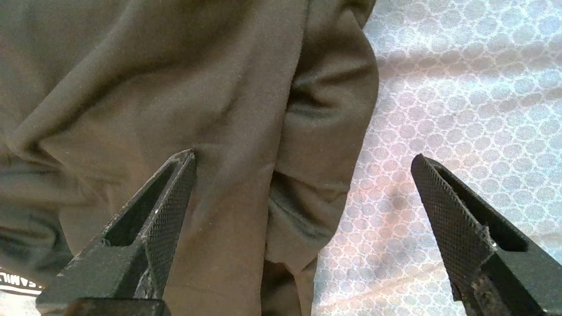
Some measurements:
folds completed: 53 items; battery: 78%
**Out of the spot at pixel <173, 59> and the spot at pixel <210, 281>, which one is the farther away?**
the spot at pixel <210, 281>

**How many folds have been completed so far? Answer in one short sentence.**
53 items have been folded so far.

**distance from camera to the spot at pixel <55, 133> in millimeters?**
around 149 mm

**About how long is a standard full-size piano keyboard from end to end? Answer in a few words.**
About 1.2 metres

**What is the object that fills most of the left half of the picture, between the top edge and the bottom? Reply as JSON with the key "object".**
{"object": "dark grey-brown cloth"}

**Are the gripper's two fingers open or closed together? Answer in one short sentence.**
The gripper's fingers are open, with a wide gap between them.

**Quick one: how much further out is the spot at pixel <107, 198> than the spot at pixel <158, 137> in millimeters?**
around 28 mm

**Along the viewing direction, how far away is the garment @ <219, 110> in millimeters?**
around 129 mm

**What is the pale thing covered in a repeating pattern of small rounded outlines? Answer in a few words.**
A patterned fabric surface

